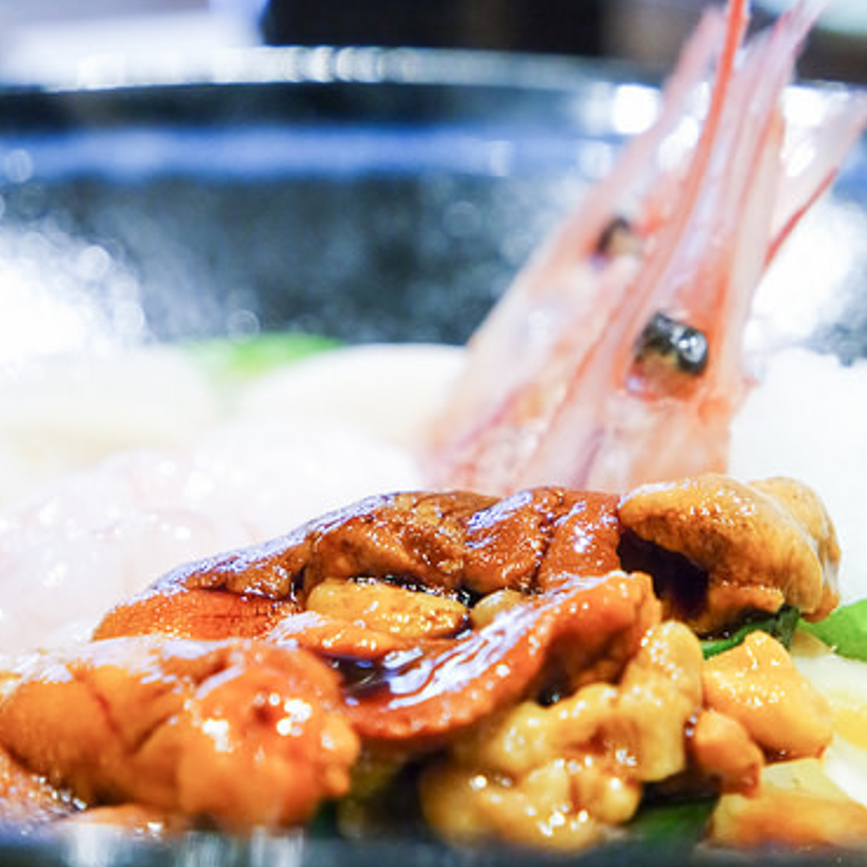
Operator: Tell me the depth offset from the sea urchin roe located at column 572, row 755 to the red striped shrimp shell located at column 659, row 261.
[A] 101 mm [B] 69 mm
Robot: [B]
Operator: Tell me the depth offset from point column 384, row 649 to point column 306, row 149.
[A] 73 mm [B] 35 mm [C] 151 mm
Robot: [C]
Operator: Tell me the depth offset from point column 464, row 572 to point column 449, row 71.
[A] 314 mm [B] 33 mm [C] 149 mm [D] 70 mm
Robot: [C]
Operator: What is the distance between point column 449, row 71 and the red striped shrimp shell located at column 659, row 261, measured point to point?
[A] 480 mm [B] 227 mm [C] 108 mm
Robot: [C]
